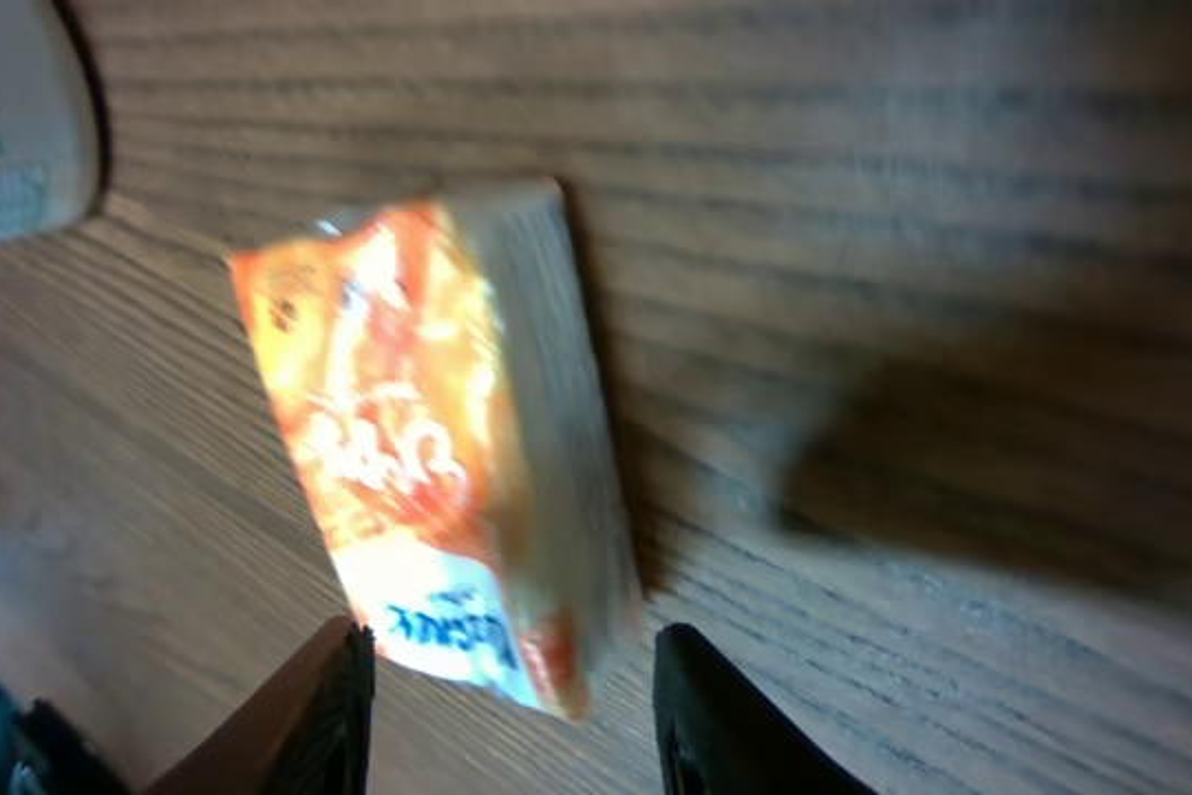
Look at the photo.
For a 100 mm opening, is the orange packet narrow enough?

yes

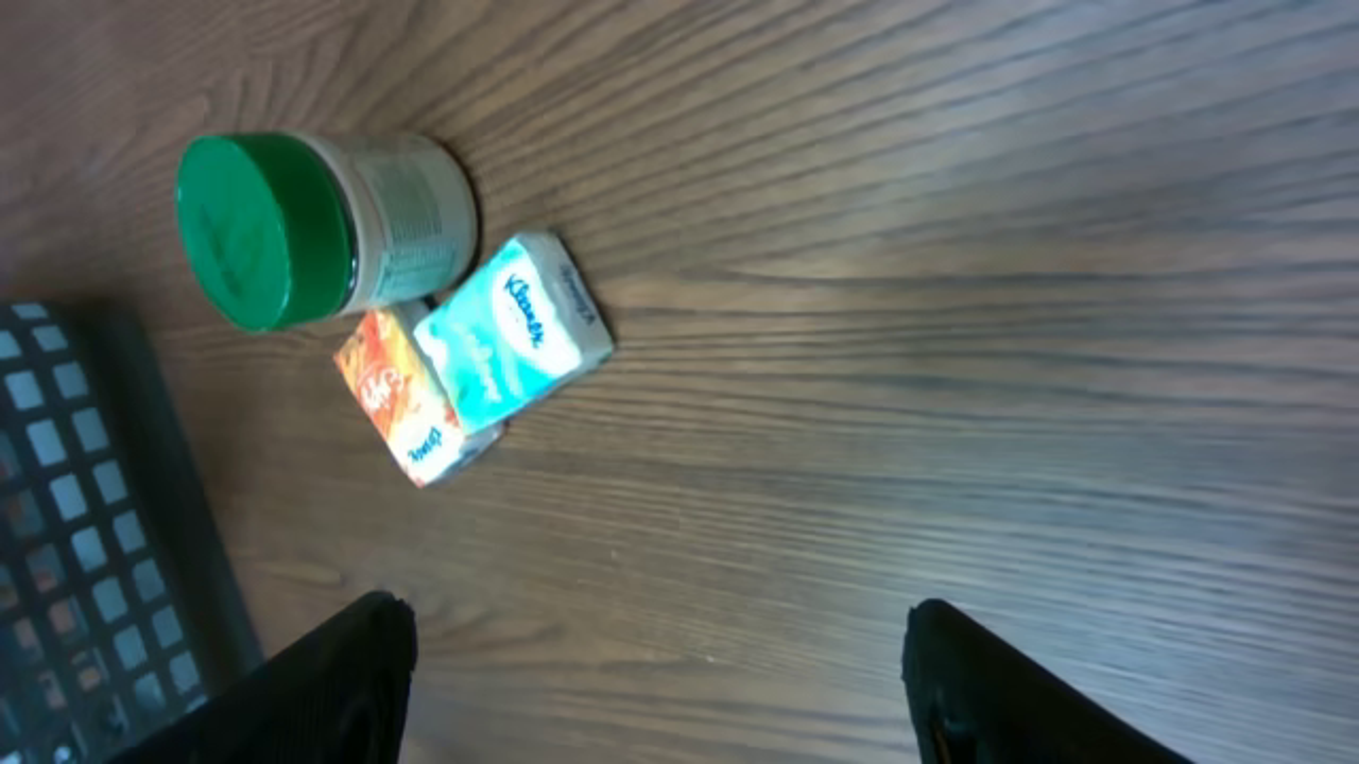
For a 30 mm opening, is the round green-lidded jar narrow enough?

no

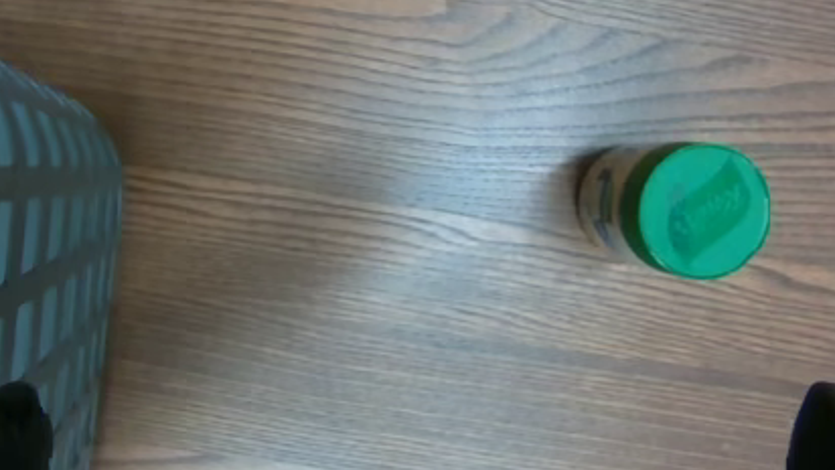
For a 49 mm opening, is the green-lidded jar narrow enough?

no

